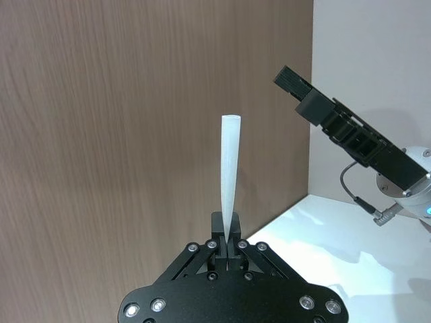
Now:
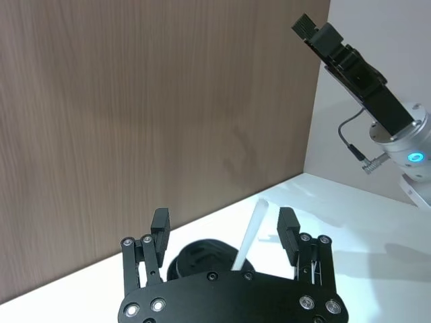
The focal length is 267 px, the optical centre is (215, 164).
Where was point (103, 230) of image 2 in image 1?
[94, 307]
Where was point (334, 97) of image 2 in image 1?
hidden
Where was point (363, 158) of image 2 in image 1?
[374, 210]
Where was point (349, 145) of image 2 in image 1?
[355, 198]
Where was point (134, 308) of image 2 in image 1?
on the gripper
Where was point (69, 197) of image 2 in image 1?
[50, 282]
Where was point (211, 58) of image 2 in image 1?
[195, 103]
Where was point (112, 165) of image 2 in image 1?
[97, 236]
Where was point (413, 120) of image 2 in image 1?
[426, 172]
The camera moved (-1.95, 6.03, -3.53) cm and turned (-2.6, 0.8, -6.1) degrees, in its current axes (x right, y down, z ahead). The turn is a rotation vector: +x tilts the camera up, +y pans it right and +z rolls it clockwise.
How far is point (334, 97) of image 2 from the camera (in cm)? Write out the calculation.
Same point in image 1: hidden, so can't triangulate
Depth ~ 73.2 cm
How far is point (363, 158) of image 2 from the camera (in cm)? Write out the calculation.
Same point in image 1: (374, 210)
Lens distortion: small
Without the rotation = (374, 210) rotated by (2.6, -0.8, 6.1) degrees = (363, 213)
Disparity in y = 213 - 158 = 55 px
Pixels from centre = 213 - 164 = 49 px
Depth = (focal length * move down - pixels from centre * move ahead) / disparity = (267 * 6.03 - 49 * (-3.53)) / 55 = (1610.01 - (-172.97)) / 55 = 1782.98 / 55 = 32.4 cm
